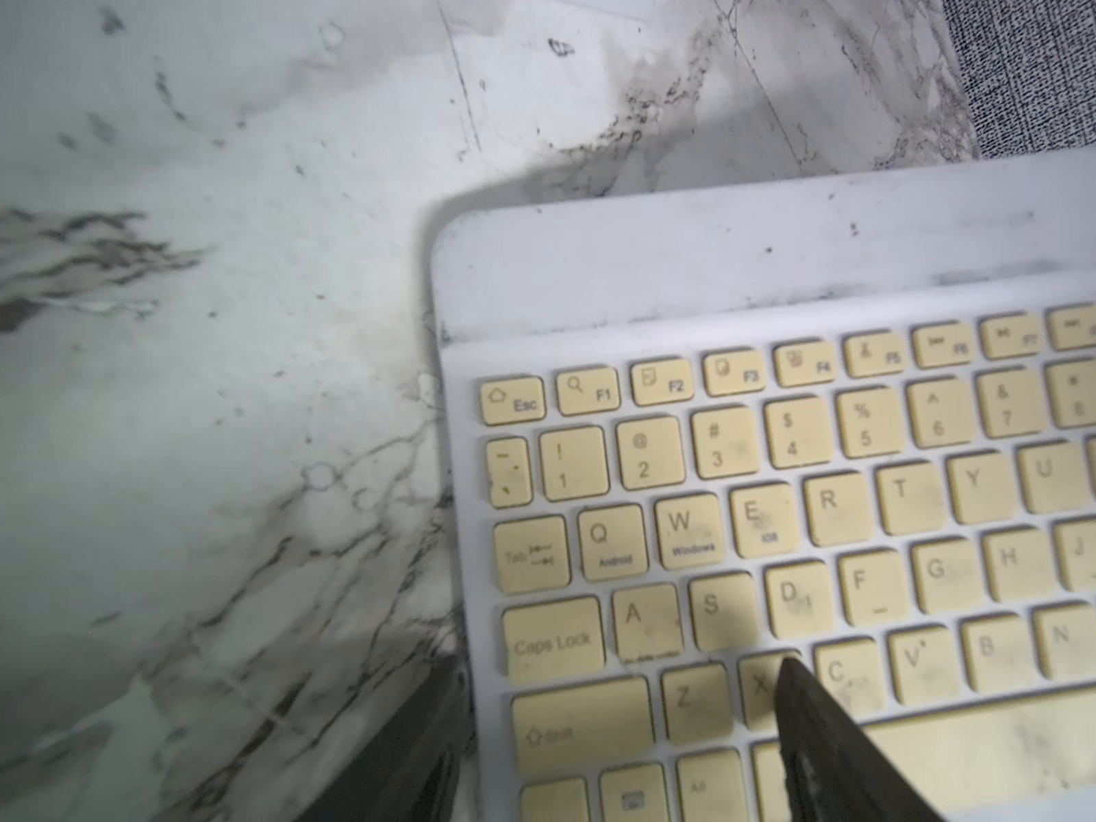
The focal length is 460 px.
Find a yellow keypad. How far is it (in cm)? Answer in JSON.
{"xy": [731, 369], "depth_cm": 9.6}
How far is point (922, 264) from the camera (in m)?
0.10
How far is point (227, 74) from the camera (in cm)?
7.9
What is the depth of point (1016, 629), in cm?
9.0
